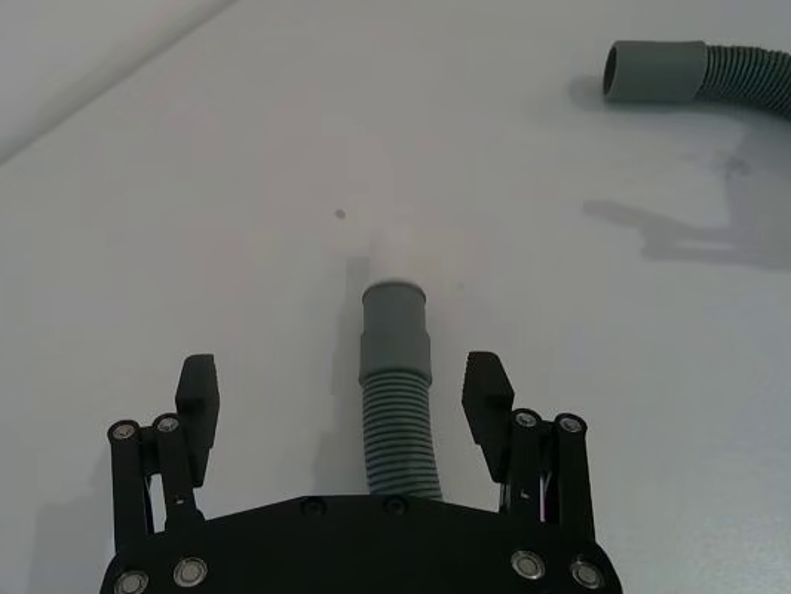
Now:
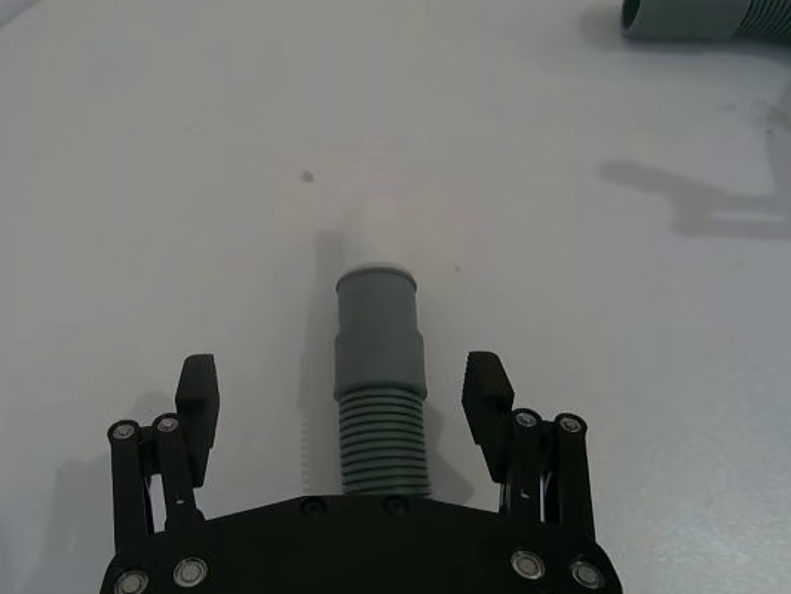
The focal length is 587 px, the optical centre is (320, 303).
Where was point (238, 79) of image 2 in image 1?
[281, 137]
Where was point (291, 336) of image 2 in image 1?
[324, 341]
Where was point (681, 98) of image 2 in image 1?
[654, 150]
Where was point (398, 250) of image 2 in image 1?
[412, 273]
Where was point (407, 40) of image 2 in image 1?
[422, 105]
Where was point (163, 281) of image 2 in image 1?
[221, 298]
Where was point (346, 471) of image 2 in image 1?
[366, 435]
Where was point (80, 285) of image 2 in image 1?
[154, 301]
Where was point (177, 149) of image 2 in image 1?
[232, 193]
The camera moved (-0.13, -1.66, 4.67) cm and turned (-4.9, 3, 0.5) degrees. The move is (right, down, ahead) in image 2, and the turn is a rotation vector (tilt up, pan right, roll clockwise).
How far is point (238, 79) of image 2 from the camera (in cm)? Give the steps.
Same point in image 1: (281, 137)
Lens distortion: small
Corrected for the turn = (281, 137) rotated by (4.9, -3, -0.5) degrees = (247, 81)
Parallax in x = 247 - 238 = 9 px, too small to triangulate
Depth ≈ 26.7 cm
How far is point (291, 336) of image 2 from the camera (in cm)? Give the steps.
Same point in image 1: (324, 341)
Lens distortion: small
Corrected for the turn = (324, 341) rotated by (4.9, -3, -0.5) degrees = (293, 291)
Parallax in y = 291 - 336 = -45 px
Pixels from centre = 291 - 303 = -12 px
Depth = (focal length * move down - pixels from centre * move ahead) / parallax = (587 * (-1.66) - (-12) * 4.67) / (-45) = (-974.42 - (-56.04)) / (-45) = -918.38 / (-45) = 20.4 cm
